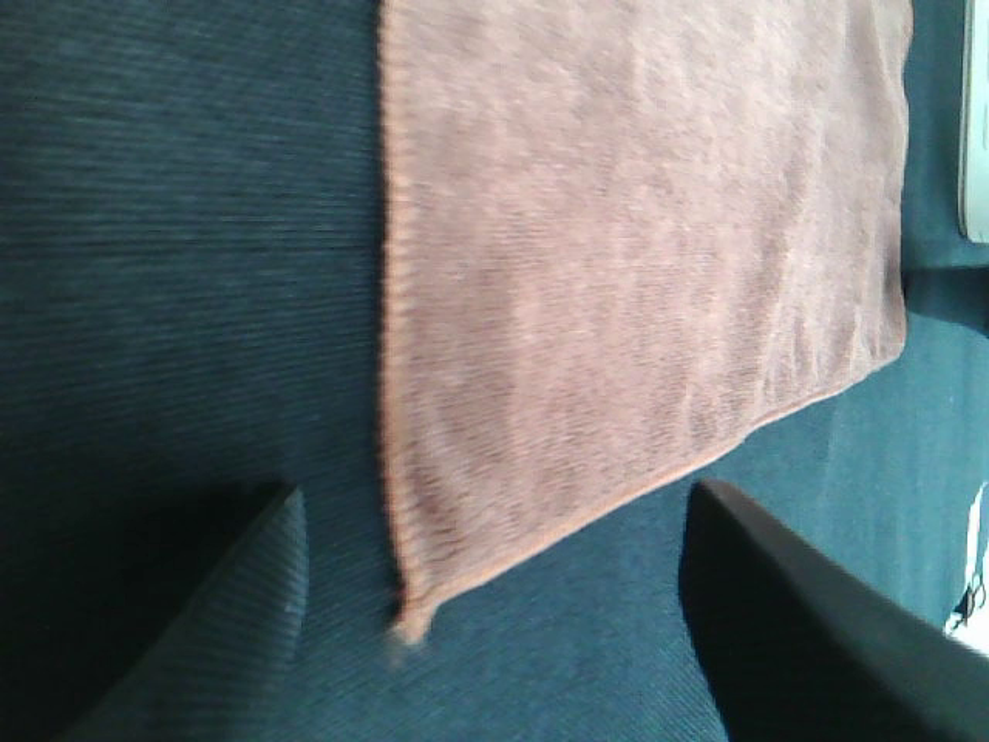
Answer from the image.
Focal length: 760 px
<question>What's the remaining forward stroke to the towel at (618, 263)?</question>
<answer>8.3 centimeters</answer>
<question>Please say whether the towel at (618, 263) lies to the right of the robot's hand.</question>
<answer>Yes</answer>
